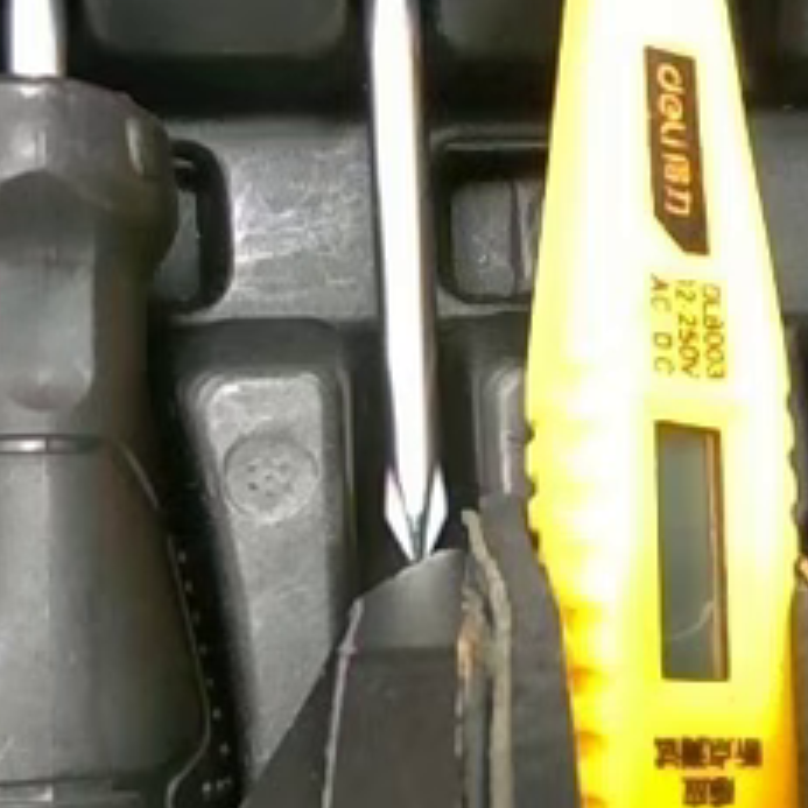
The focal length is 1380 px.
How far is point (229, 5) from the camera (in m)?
0.108
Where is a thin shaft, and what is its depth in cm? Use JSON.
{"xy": [379, 117], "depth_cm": 11.2}
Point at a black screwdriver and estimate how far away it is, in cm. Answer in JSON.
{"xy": [15, 645], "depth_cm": 9.4}
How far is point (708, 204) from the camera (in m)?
0.099
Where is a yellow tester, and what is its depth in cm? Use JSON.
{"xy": [645, 225], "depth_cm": 9.6}
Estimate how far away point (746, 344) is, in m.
0.097
